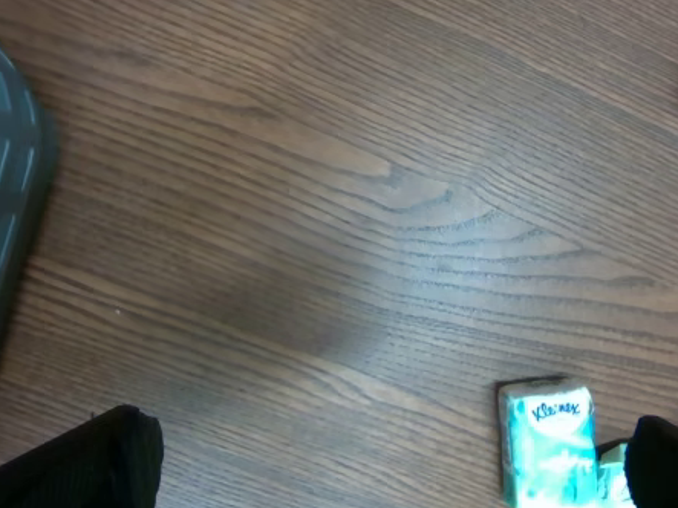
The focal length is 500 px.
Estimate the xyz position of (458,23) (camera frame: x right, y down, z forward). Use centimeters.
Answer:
(7.1, -13.7, 29.1)

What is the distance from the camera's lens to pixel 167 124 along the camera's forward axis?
0.943 ft

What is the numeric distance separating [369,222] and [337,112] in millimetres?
66

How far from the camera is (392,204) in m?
0.29

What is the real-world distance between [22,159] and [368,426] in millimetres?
224

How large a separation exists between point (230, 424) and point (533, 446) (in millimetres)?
175

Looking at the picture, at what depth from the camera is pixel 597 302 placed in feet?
0.98

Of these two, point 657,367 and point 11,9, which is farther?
point 657,367

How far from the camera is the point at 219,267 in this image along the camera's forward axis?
0.29 meters

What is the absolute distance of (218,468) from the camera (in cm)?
29.6

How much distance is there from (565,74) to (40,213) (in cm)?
31.3

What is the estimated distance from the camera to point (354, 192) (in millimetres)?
292

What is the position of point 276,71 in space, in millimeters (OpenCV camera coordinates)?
(-35, -104, 288)

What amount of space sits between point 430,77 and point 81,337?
0.25 m

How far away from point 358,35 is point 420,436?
0.24 m

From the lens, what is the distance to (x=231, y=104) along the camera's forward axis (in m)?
0.29

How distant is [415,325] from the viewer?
297 millimetres

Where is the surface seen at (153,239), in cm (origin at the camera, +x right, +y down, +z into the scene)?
(-10.2, -0.8, 29.0)

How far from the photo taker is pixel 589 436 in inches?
10.67
